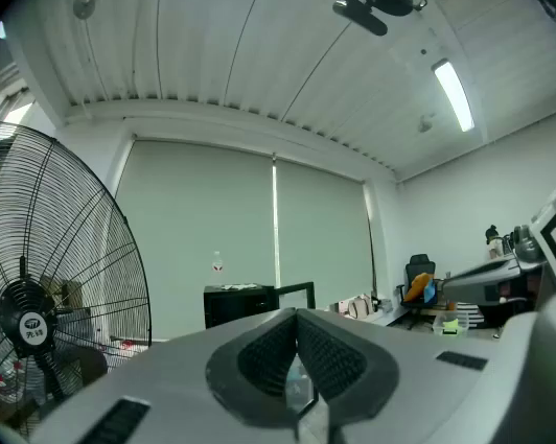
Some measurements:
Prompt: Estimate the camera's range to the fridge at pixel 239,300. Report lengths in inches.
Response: About 33.4 inches.

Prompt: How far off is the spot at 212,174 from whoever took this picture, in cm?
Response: 173.5 centimetres from the camera.

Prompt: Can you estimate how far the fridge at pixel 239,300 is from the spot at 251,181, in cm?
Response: Roughly 140.9 centimetres.

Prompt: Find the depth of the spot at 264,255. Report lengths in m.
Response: The depth is 1.706 metres.

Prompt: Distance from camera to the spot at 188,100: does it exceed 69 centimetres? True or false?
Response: True

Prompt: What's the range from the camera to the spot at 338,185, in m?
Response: About 2.432 metres from the camera.

